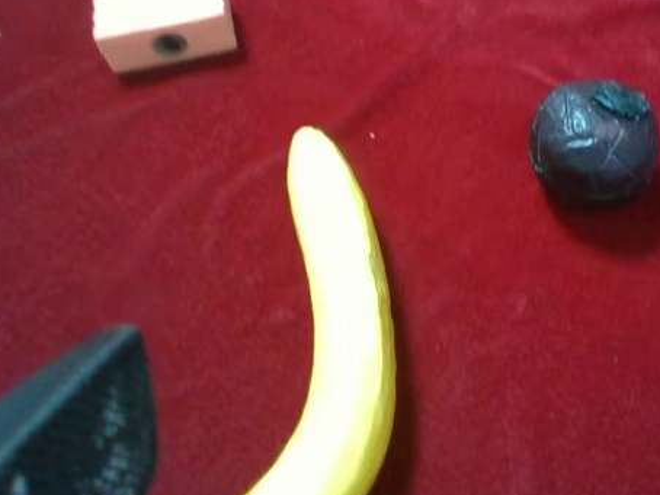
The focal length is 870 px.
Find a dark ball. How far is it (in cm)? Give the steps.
Pixel: (595, 137)
Opposite edges: (529, 142), (659, 142)
Apparent span = 659 - 529 = 130 px
Actual span ≈ 5.6 cm
Distance from the camera = focal length × actual span / apparent span = 870 × 5.6 / 130 = 37.5 cm
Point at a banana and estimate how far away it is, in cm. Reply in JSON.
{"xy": [330, 460], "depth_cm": 32.0}
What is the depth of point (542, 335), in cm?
37.7
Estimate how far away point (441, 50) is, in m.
0.466
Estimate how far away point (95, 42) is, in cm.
48.2
